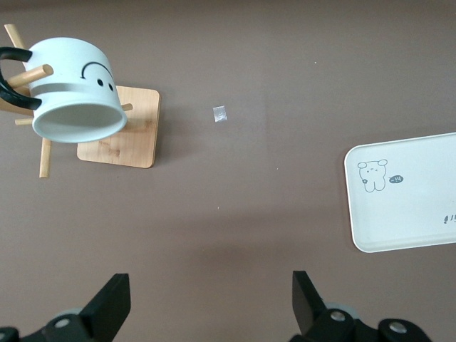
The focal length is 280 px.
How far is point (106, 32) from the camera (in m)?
0.556
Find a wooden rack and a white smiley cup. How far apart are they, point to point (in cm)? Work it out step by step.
Wooden rack: pixel (129, 139), depth: about 55.8 cm
White smiley cup: pixel (74, 93), depth: about 27.0 cm
Offset across the image: about 5.2 cm
Depth offset = 55.8 - 27.0 = 28.8 cm
Straight-line distance = sqrt(offset across the image^2 + depth offset^2) = sqrt(5.2^2 + 28.8^2) = 29.3 cm
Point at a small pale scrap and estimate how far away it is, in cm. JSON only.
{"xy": [220, 114], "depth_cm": 55.7}
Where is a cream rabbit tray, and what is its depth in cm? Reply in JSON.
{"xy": [421, 214], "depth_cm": 55.2}
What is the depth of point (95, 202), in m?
0.577
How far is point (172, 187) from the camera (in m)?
0.569
